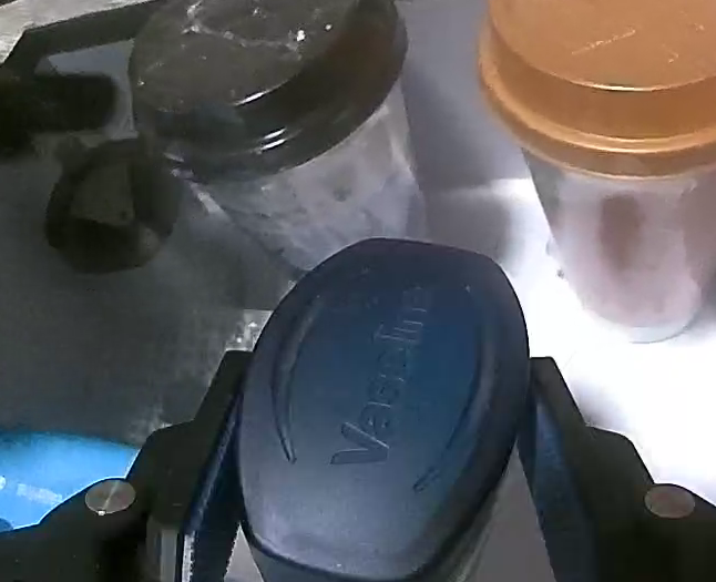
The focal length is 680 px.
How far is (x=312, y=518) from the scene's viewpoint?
0.094 meters

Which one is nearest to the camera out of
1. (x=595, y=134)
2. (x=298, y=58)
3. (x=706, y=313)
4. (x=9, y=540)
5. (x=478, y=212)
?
(x=9, y=540)

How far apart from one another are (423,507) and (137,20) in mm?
229

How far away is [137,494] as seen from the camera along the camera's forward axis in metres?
0.086

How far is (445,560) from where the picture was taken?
0.299ft

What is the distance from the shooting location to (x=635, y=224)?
0.172 metres

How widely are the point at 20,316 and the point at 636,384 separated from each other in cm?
23.1

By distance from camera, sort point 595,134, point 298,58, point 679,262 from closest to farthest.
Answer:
1. point 595,134
2. point 298,58
3. point 679,262

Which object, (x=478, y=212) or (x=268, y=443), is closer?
(x=268, y=443)

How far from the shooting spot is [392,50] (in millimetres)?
168

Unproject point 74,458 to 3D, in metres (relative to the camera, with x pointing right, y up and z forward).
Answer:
(-0.079, -0.049, 0.178)

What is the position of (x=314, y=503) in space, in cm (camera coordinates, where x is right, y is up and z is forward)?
(-0.6, -3.1, 9.5)

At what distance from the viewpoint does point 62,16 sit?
1.628ft

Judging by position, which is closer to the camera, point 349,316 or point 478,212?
point 349,316

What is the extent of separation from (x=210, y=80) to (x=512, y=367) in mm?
110

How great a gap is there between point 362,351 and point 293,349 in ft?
0.038

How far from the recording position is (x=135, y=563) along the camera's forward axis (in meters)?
0.078

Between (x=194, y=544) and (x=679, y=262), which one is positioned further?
(x=679, y=262)

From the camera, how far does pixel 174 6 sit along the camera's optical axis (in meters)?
0.192

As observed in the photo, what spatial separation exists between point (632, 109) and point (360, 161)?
0.077 m

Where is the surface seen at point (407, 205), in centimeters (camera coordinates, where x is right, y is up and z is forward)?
(1.6, 2.8, 22.2)

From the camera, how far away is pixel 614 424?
0.229m

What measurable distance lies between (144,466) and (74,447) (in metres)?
0.102
